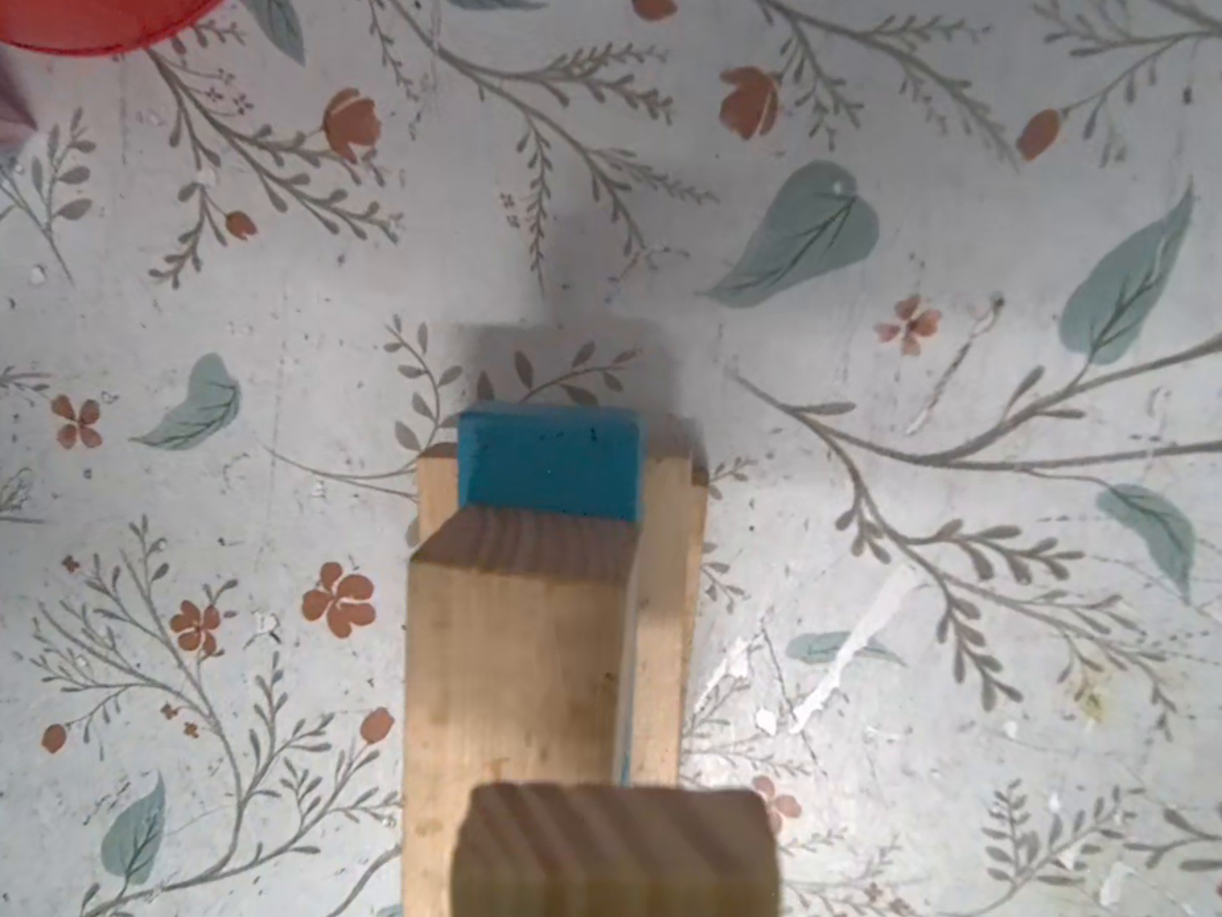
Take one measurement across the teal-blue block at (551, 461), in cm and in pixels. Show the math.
Physical size ≈ 2.9 cm
Edges: (459, 456), (641, 466)
Size in the image = √((641 - 459)² + (466 - 456)²) = 182 px
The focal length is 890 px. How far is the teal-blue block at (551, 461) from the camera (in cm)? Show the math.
Depth = focal length × physical size / size in the image = 890 × 2.9 / 182 = 14.2 cm
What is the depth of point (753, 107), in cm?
16.6
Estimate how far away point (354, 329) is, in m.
0.185
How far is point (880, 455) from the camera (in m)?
0.178
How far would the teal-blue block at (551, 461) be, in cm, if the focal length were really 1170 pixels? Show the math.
Depth = focal length × physical size / size in the image = 1170 × 2.9 / 182 = 18.6 cm
